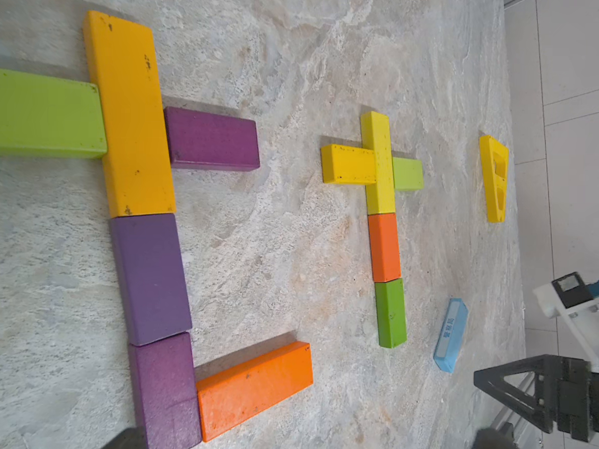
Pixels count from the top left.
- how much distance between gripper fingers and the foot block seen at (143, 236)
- About 4.9 inches from the foot block seen at (143, 236).
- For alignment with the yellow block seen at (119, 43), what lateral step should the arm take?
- 3.6 inches left, more or less.
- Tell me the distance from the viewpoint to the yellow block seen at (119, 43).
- It's about 6.5 inches away.
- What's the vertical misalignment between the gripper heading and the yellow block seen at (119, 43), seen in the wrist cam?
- Move 3.8 inches up.
